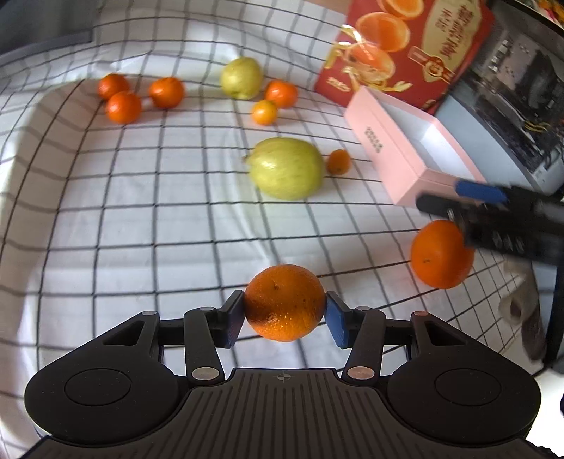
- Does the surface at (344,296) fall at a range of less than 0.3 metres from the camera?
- yes
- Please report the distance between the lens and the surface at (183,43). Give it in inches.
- 11.7 inches
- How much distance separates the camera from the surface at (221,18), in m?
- 0.317 metres
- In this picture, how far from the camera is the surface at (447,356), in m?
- 0.060 metres
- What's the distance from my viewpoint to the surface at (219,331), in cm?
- 9.6 centimetres
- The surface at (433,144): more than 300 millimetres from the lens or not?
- yes
